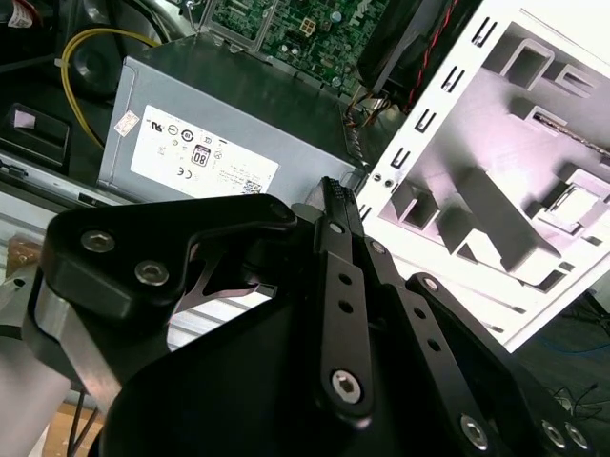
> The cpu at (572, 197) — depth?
37.1 cm.
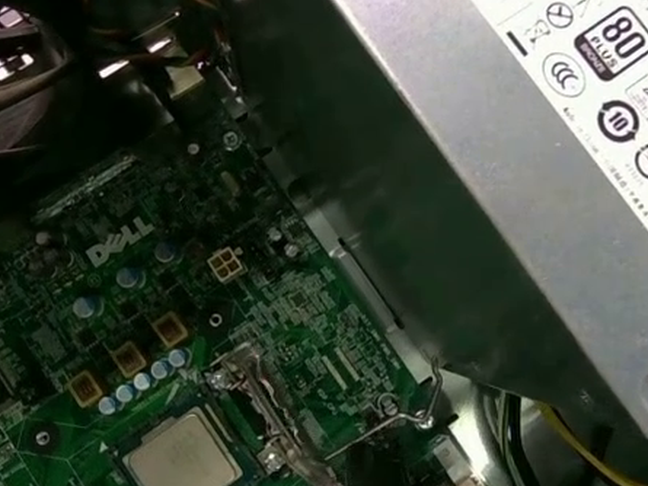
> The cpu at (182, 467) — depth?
20.7 cm.
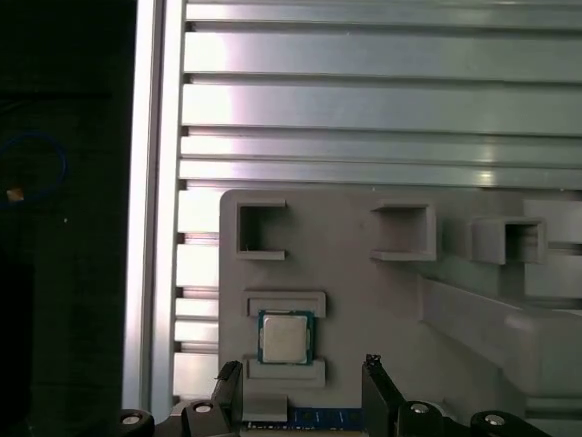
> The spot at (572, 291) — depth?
29.1 cm.
